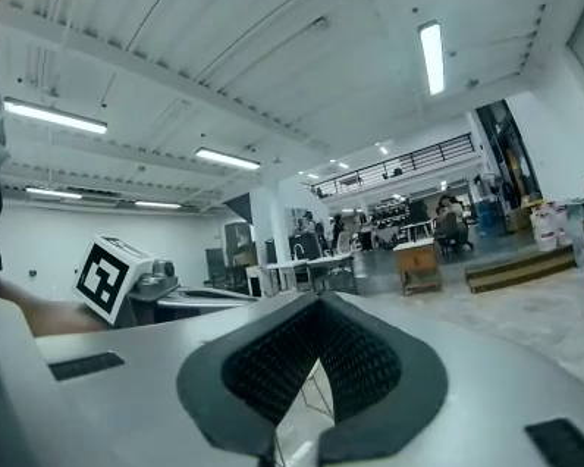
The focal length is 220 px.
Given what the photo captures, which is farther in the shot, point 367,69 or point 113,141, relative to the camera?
point 113,141

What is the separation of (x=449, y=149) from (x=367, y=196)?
263.1 centimetres

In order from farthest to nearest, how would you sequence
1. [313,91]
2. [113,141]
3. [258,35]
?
[113,141], [313,91], [258,35]

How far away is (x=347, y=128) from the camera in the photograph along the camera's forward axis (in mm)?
3560

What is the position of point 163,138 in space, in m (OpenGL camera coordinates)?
(-2.031, 1.368, -3.001)

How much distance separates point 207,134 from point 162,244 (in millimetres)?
4002

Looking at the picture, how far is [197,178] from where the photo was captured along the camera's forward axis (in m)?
4.828

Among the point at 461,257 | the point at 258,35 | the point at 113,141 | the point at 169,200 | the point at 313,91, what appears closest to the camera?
the point at 258,35

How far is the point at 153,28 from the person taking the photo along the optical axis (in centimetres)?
118.7

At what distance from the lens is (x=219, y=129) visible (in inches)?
119.89

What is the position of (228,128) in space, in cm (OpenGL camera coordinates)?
(-100.3, 154.4, -304.9)

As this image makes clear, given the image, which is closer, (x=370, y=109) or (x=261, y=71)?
(x=261, y=71)

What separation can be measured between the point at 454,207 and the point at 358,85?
127.98 inches

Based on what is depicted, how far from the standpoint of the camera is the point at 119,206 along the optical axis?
519.8 cm

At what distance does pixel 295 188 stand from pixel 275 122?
7.480 feet

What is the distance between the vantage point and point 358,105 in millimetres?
2809

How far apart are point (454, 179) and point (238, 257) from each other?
6.099m

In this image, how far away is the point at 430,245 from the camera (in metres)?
3.010

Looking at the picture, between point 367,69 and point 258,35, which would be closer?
point 258,35

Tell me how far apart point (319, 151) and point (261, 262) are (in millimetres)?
2843

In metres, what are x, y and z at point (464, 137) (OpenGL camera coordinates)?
(4.646, 2.407, -4.485)

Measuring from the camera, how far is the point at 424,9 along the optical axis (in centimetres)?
113.8

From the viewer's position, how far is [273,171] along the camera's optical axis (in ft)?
16.137
